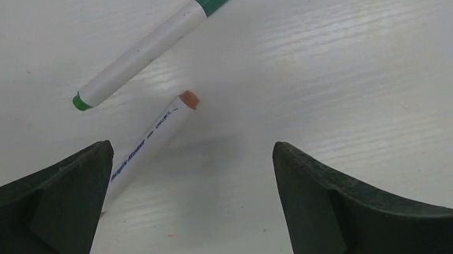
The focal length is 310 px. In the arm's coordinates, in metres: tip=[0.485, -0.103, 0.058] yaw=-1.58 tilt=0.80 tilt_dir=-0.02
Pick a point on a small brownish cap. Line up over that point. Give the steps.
Small brownish cap: at (190, 100)
Where the gripper would land: (194, 133)
Gap right in the picture ≈ -0.002 m
Gap up in the picture ≈ 0.020 m
Picture right, in the arm's axes = (cos(yaw), sin(yaw)) = (cos(-1.58), sin(-1.58)) = (-0.009, -1.000)
Picture up, in the arm's axes = (-sin(yaw), cos(yaw)) = (1.000, -0.009)
Move = gap right × picture right + gap up × picture up = -0.002 × (-0.009, -1.000) + 0.020 × (1.000, -0.009) = (0.020, 0.002) m
New position = tip + move = (0.485, -0.103) + (0.020, 0.002) = (0.505, -0.101) m
Length of the move = √(0.020² + 0.002²) = 0.02010 m
Lined up before the move (within 0.02 m)? 0.02010 ≥ 0.02, so no
